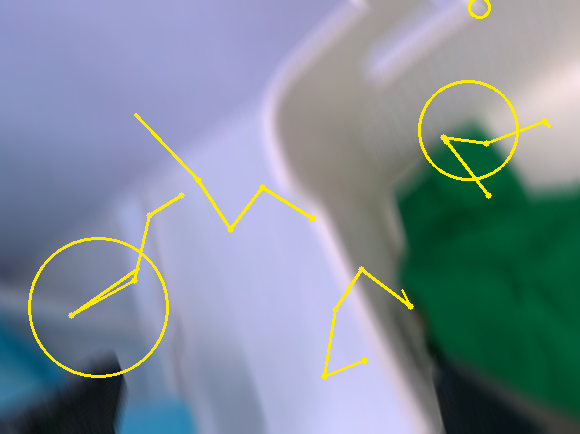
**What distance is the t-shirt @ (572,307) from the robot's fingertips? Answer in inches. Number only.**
8.9

